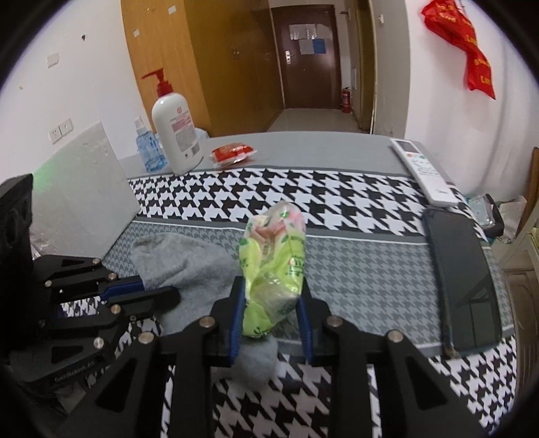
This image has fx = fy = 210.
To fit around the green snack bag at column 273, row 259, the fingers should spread 4 centimetres.
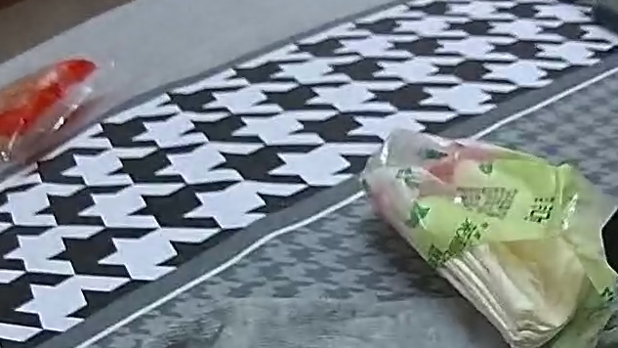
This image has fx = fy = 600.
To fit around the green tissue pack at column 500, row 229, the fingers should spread 5 centimetres.
